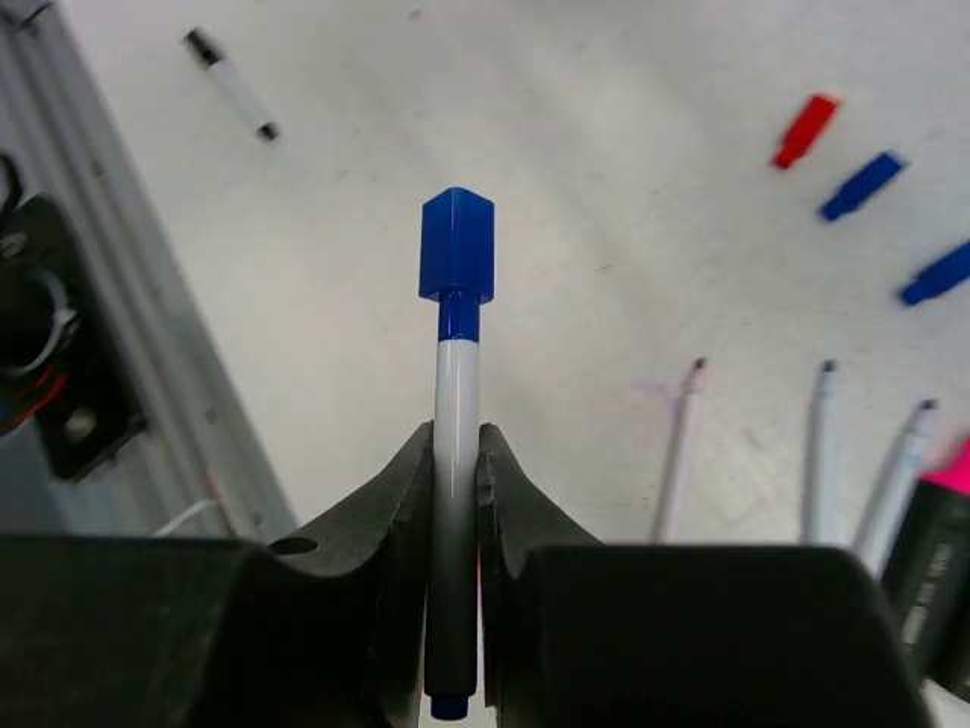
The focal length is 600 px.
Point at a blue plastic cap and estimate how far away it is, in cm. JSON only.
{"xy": [887, 166], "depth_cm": 24.7}
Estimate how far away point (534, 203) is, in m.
0.306
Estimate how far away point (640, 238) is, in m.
0.286
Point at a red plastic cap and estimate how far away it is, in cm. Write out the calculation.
Position in the image: (816, 114)
Opposite edges: (777, 167), (828, 96)
Size in the image = sqrt((828 - 777)^2 + (167 - 96)^2) = 87 px
Real size: about 3.7 cm
Depth = focal length * real size / size in the image = 600 * 3.7 / 87 = 25.5 cm
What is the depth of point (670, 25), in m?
0.302
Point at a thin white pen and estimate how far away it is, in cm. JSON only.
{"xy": [894, 489], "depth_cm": 23.0}
